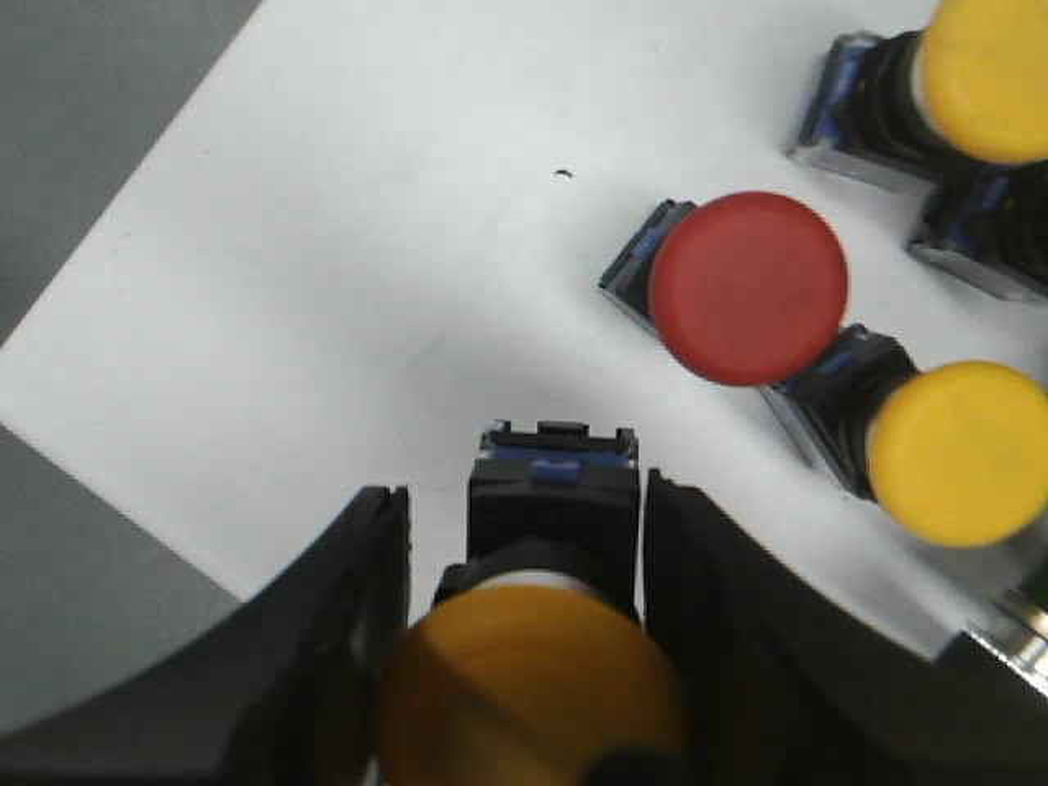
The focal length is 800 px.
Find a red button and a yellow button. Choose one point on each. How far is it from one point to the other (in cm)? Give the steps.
Red button: at (747, 290), depth ≈ 15.5 cm
Yellow button: at (958, 446), depth ≈ 15.9 cm
Offset across the image ≈ 5.2 cm
Depth offset = 15.9 - 15.5 = 0.4 cm
Straight-line distance = √(offset across the image² + depth offset²) = √(5.2² + 0.4²) = 5.2 cm
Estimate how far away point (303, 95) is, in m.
0.222
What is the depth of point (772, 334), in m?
0.156
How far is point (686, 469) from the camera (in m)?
0.237
